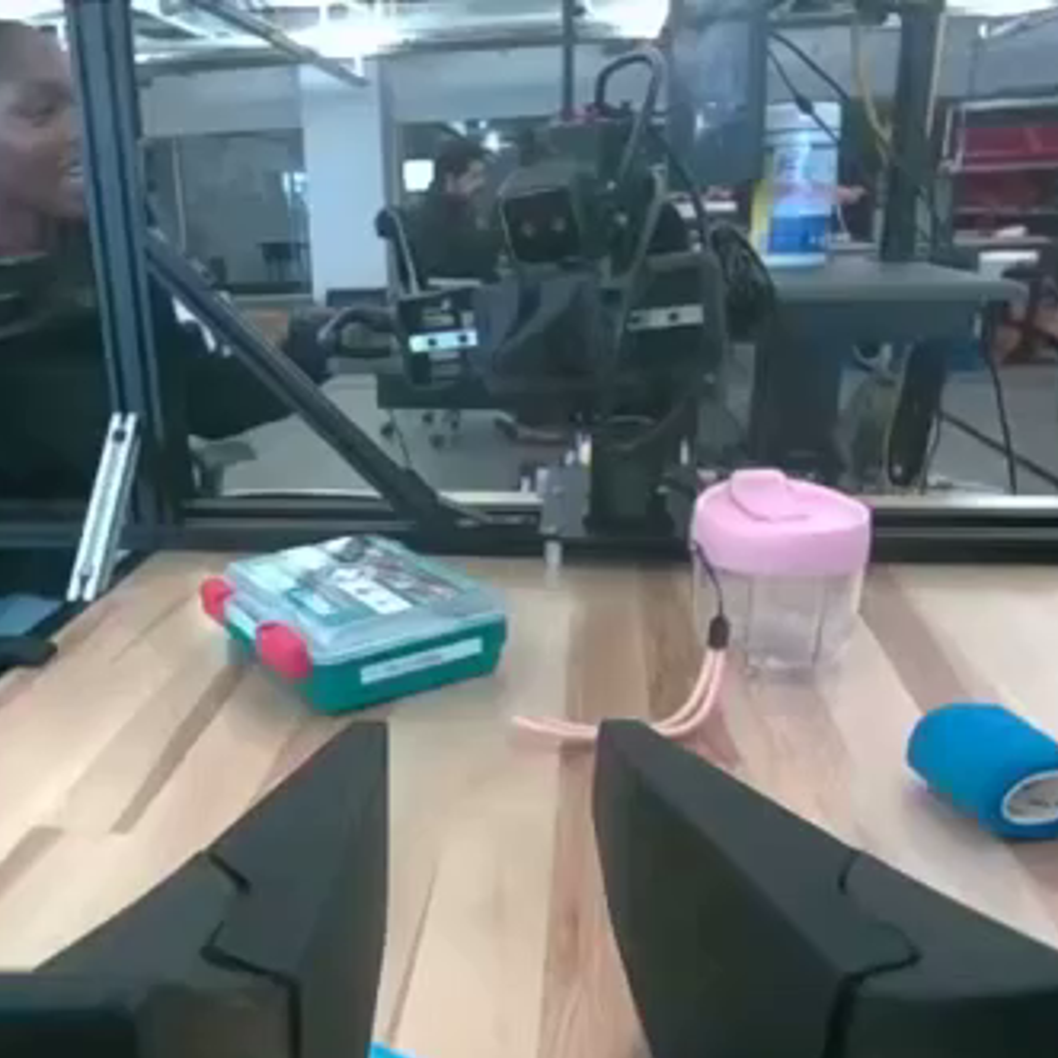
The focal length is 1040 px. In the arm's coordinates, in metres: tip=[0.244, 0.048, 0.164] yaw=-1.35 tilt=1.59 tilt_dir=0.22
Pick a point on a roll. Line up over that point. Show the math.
Roll: at (1005, 771)
Where the gripper would land: below the picture
Error right in the picture ≈ 0.227 m
Error up in the picture ≈ 0.259 m
Picture right, in the arm's axes = (cos(yaw), sin(yaw)) = (cos(-1.35), sin(-1.35)) = (0.219, -0.976)
Picture up, in the arm's axes = (-sin(yaw), cos(yaw)) = (0.976, 0.219)
Move = error right × picture right + error up × picture up = 0.227 × (0.219, -0.976) + 0.259 × (0.976, 0.219) = (0.302, -0.165) m
Target = tip + move = (0.244, 0.048) + (0.302, -0.165) = (0.546, -0.117) m
Length of the move = √(0.302² + (-0.165)²) = 0.344 m
Already lined up (within 0.02 m)? 0.344 ≥ 0.02, so no
